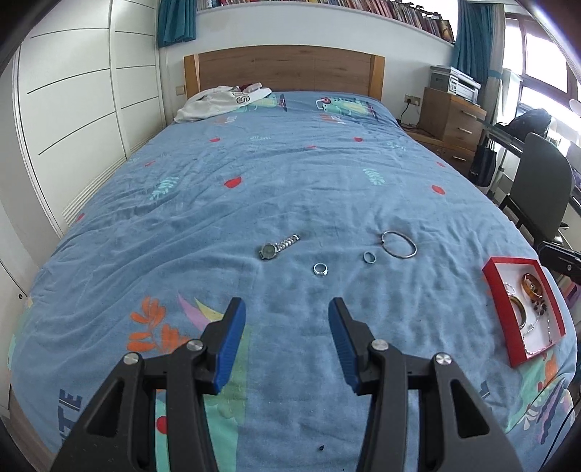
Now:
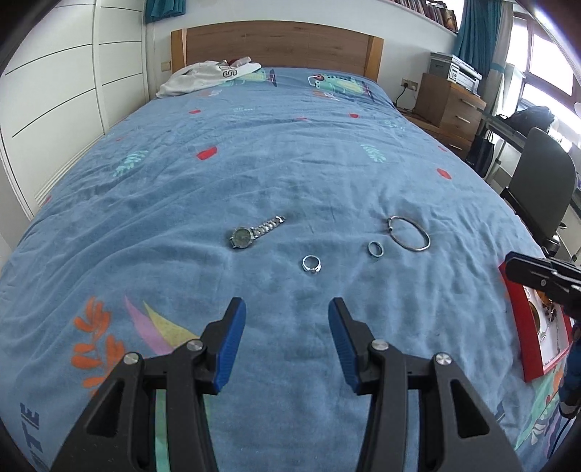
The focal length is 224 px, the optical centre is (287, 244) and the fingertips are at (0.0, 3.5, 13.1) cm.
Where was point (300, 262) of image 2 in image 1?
[312, 268]
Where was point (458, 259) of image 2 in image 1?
[441, 263]
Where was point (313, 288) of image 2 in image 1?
[321, 286]
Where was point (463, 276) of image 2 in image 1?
[445, 277]
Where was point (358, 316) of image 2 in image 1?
[354, 306]
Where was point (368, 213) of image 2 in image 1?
[365, 230]
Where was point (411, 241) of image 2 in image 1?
[400, 250]
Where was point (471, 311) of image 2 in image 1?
[451, 304]
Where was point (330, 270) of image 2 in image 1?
[334, 273]
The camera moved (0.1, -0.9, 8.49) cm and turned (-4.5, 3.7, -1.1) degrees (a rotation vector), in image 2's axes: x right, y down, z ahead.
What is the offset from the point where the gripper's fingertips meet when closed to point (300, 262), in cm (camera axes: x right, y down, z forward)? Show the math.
Match in image 1: (312, 268)
Lens distortion: small
Without the rotation = (312, 268) rotated by (4.5, -3.7, 1.1) degrees = (297, 251)
Parallax in y = 251 - 262 = -11 px
Pixels from centre = 251 - 244 = 7 px
Depth = (focal length * move down - pixels from centre * move ahead) / parallax = (224 * (-0.9) - 7 * 8.49) / (-11) = (-201.6 - 59.43) / (-11) = -261.03 / (-11) = 23.7 cm
Right of the camera = (x - centre x) * depth / focal length = (300 - 287) * 23.7 / 224 = 1.4 cm
Down from the camera = (y - centre y) * depth / focal length = (262 - 244) * 23.7 / 224 = 1.9 cm
From the fingertips = (right, down, depth) - fingertips = (1.4, 1.9, 23.7) - (0.0, 3.5, 13.1) = (1.4, -1.6, 10.6) cm
Between the fingers? no
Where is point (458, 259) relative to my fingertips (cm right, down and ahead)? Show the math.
Match in image 1: (441, 263)
Lens distortion: too large to triangulate
Depth ≈ 24.3 cm
Right of the camera ≈ 23.7 cm
Down from the camera ≈ 2.1 cm
From the fingertips = (right, down, depth) - fingertips = (23.7, 2.1, 24.3) - (0.0, 3.5, 13.1) = (23.7, -1.4, 11.2) cm
Between the fingers? no
